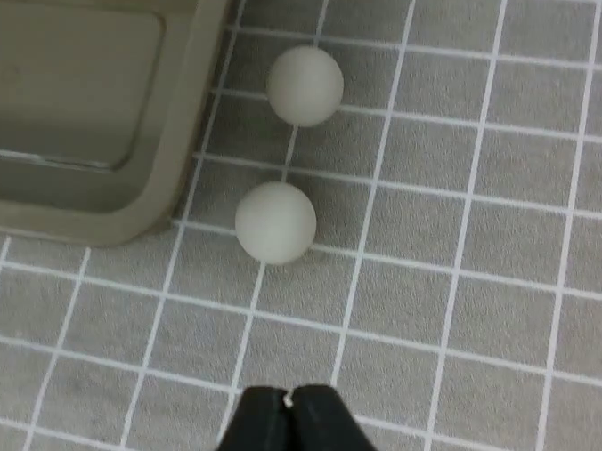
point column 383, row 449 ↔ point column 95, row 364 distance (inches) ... 6
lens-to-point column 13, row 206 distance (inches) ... 13
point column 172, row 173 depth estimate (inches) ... 13
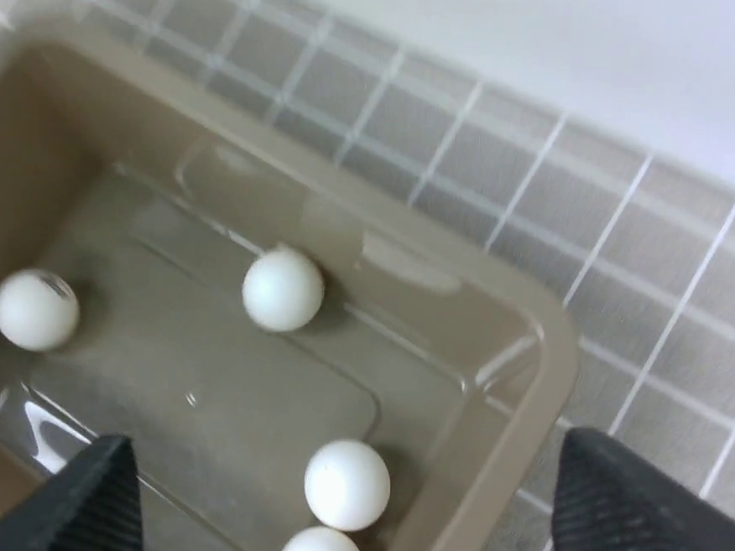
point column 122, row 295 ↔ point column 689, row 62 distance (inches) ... 12
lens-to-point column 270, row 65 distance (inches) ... 17
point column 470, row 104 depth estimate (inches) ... 17
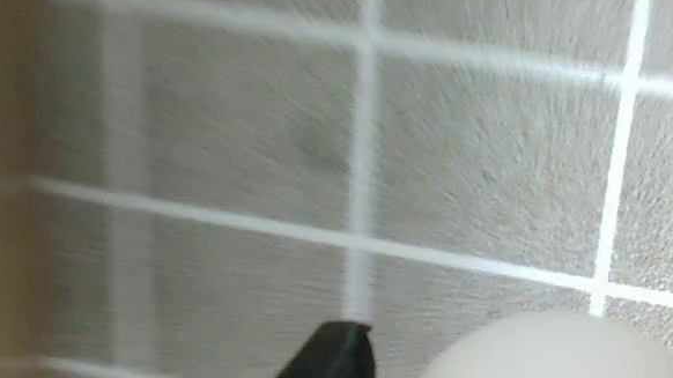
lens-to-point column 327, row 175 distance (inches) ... 8
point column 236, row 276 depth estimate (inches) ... 9
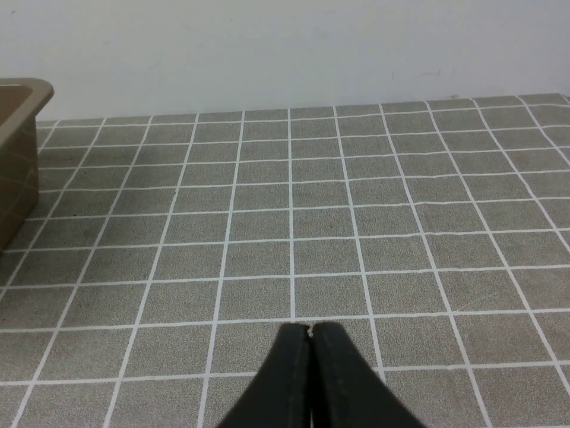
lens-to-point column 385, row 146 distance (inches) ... 20
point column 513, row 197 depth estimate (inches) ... 17
